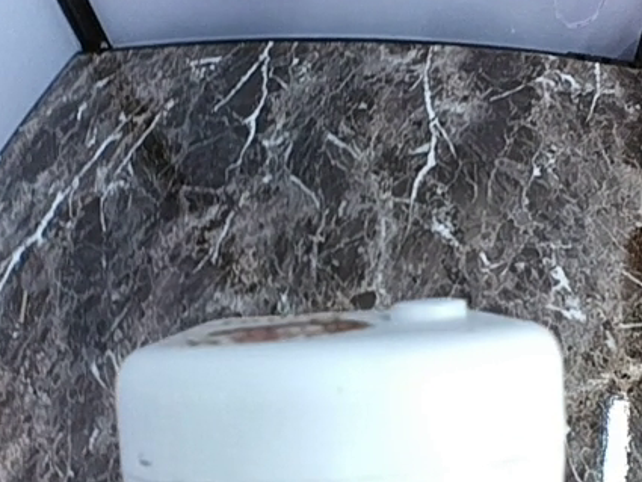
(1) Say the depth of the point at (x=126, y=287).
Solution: 388 mm
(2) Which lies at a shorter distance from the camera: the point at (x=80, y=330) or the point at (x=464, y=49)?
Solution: the point at (x=80, y=330)
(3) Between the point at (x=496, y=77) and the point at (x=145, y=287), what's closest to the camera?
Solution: the point at (x=145, y=287)
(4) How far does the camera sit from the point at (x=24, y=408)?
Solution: 342 mm
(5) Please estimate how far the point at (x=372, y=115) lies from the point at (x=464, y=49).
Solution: 132 mm
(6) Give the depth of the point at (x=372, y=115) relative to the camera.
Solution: 446 mm
